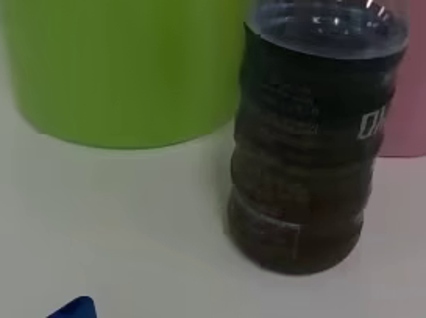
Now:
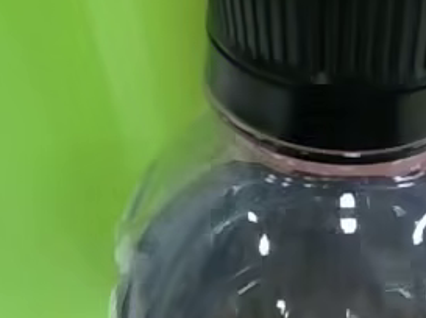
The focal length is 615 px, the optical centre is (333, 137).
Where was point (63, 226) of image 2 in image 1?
[162, 57]
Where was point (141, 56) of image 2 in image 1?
out of view
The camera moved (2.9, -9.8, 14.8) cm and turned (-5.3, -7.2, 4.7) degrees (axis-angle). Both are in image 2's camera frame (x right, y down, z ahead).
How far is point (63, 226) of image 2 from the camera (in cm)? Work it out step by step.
Same point in image 1: (162, 57)
Lens distortion: small
With the camera's turn undone = (162, 57) rotated by (5.3, 7.2, -4.7) degrees = (233, 12)
Shift in y = 12 - 226 = -214 px
Pixels from centre = 12 - 137 = -125 px
Depth = (focal length * move down - pixels from centre * move ahead) / shift = (615 * (-9.8) - (-125) * 14.8) / (-214) = (-6027 - (-1850)) / (-214) = -4177 / (-214) = 19.5 cm
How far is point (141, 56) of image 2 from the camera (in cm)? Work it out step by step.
Same point in image 1: out of view, so can't triangulate
Depth: about 17.7 cm
